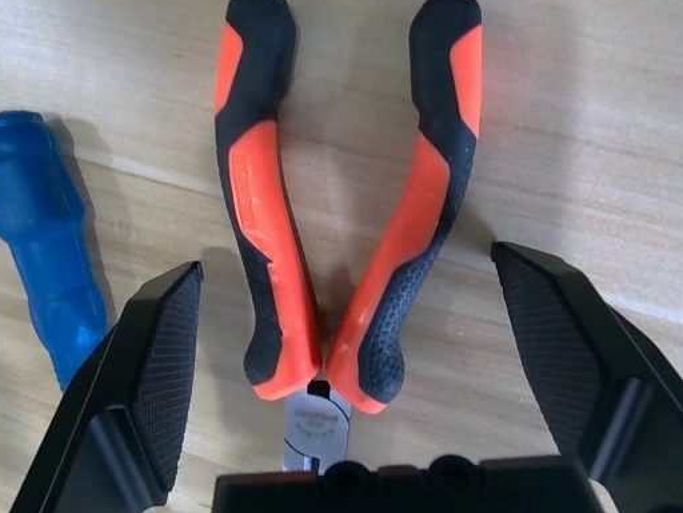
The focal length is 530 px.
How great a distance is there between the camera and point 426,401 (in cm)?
13.8

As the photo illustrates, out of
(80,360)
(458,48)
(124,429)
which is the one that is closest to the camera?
(124,429)

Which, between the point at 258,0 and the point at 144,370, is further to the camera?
the point at 258,0

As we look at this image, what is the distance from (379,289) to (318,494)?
0.199 ft

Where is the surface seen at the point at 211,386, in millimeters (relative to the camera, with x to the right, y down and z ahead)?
(-37, 37, 149)

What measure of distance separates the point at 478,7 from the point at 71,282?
12.1cm

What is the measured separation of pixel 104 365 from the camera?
84 millimetres

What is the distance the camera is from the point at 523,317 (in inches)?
4.23

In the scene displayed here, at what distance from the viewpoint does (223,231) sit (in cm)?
13.8

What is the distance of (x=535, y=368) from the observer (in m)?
0.104

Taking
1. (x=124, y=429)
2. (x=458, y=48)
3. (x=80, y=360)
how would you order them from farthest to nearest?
(x=80, y=360) > (x=458, y=48) > (x=124, y=429)

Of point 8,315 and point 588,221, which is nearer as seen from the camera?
point 588,221

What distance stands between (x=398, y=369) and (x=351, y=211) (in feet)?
0.130

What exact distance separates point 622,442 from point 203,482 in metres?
0.119

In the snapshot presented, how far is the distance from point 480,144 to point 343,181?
0.033m

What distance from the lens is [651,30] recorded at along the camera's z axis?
111mm

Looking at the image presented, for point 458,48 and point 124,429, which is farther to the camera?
point 458,48

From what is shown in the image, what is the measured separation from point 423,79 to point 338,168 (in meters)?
0.031

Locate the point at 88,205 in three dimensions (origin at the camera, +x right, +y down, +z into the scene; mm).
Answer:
(-71, -14, 143)

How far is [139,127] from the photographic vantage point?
13.6 centimetres

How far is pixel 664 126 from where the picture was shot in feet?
0.375

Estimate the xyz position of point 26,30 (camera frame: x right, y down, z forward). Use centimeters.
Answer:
(-8.5, -6.1, 13.5)

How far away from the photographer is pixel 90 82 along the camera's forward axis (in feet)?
0.444
